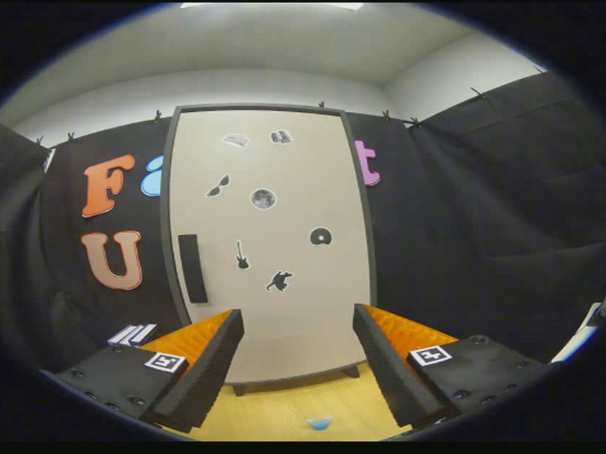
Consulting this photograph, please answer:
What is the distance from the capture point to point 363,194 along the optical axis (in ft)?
1.636

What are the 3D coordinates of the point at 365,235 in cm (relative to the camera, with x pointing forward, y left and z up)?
(48.7, -13.4, -2.1)

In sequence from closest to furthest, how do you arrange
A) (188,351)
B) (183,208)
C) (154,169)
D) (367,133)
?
(188,351) → (183,208) → (154,169) → (367,133)

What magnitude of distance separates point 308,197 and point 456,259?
1077mm

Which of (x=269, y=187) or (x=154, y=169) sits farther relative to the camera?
(x=154, y=169)

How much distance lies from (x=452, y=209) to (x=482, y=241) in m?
0.280

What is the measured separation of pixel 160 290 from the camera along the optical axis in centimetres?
81.9

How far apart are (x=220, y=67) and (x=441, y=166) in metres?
1.845

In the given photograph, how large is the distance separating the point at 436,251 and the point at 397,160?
651mm

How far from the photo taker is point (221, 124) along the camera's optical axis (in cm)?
43.9

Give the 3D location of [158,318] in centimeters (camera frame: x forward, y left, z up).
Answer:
(79.9, 61.8, -44.7)

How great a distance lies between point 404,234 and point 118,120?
204.5 centimetres

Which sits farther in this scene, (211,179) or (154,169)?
(154,169)

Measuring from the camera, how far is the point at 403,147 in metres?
1.304

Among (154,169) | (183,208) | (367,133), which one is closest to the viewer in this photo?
(183,208)

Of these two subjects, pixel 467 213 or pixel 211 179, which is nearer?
pixel 211 179

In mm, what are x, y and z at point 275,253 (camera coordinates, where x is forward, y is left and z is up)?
(426, 50, -56)

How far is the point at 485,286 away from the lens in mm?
901

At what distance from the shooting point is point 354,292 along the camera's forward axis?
46.8cm

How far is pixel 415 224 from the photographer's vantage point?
1.208 metres

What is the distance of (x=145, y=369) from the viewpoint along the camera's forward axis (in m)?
0.059

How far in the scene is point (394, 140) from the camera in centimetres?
130.3

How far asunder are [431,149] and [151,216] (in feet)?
5.197
